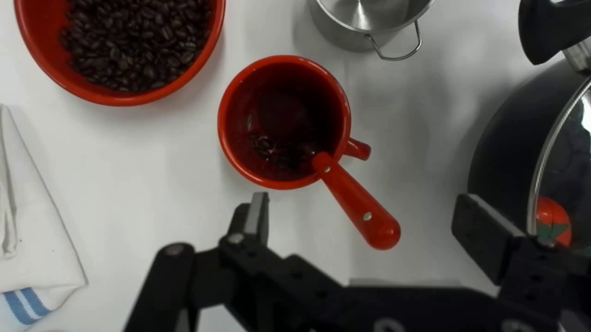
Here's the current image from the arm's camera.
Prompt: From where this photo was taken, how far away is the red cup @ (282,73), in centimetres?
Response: It's about 25.2 centimetres away.

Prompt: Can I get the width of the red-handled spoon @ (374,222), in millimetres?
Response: 16 millimetres

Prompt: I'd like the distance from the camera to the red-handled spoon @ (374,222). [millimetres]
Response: Maybe 164 millimetres.

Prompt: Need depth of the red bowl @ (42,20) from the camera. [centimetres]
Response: 27.1 centimetres, roughly.

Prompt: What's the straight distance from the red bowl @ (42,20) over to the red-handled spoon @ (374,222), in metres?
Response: That's roughly 0.300 metres.

